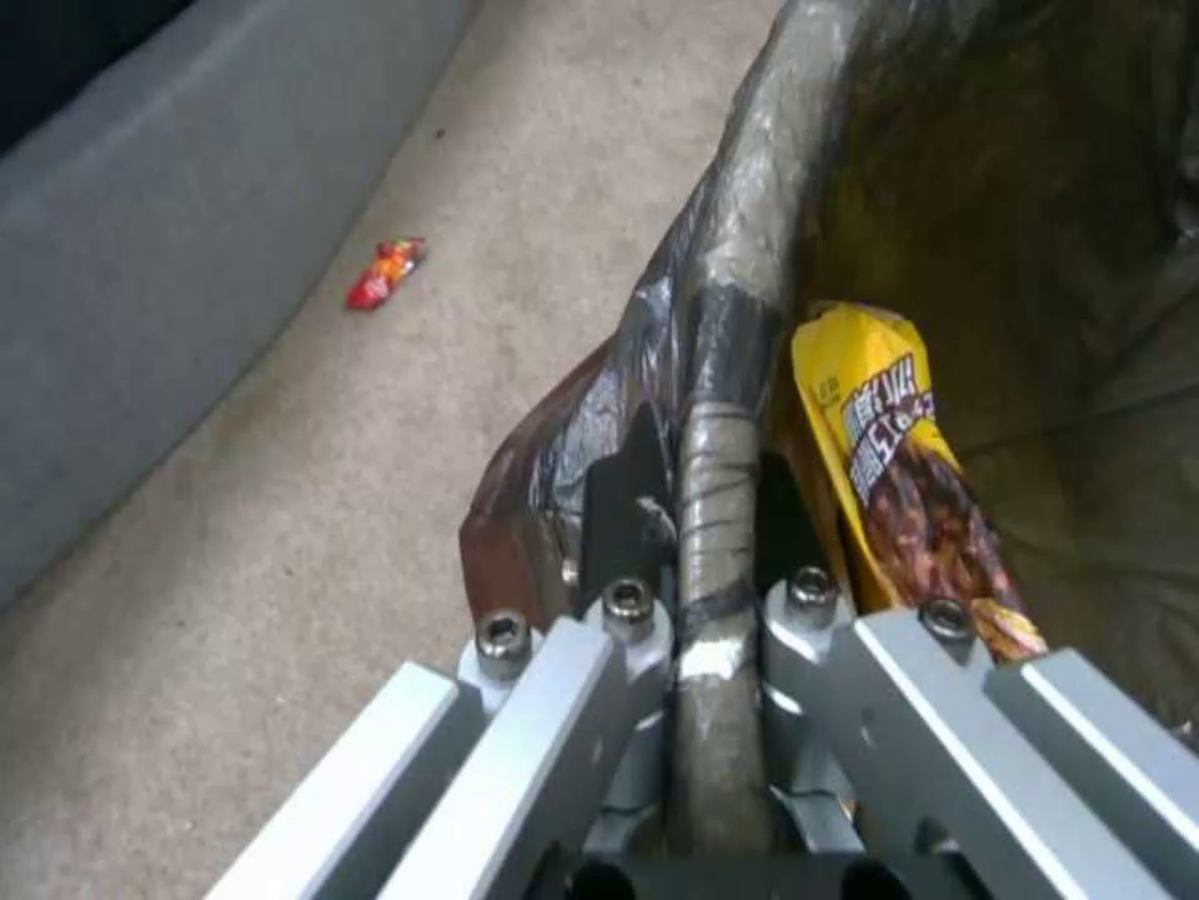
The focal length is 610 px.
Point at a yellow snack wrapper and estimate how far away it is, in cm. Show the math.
Pixel: (926, 545)
Opposite edges: (844, 515), (959, 469)
Size in pixels = √((959 − 844)² + (515 − 469)²) = 124 px
Real size ≈ 4.3 cm
Distance from the camera = focal length × real size ÷ size in pixels = 610 × 4.3 ÷ 124 = 21.2 cm
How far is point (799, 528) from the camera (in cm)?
11.2
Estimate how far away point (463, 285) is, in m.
0.562
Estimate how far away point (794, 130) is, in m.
0.103
